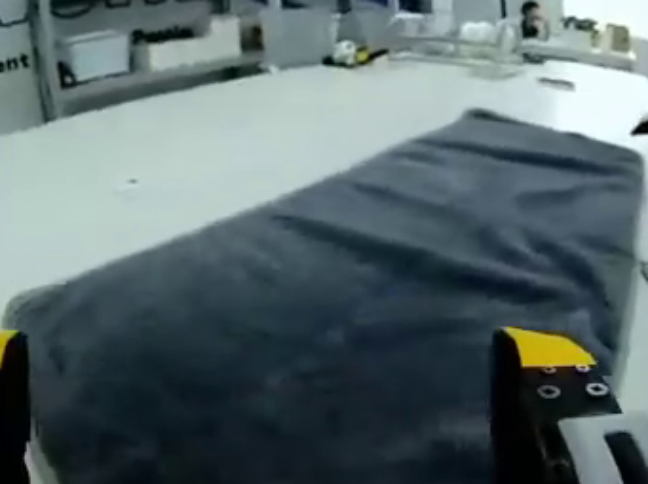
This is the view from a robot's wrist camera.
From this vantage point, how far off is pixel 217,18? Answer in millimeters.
Pixel 217,18 sits about 2327 millimeters away.

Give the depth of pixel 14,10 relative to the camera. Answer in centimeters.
The depth is 159.4 centimeters.

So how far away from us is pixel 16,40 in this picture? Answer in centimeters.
About 168.9 centimeters from the camera.

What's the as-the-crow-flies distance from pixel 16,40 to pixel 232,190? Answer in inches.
95.4 inches

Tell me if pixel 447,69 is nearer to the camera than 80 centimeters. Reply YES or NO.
NO

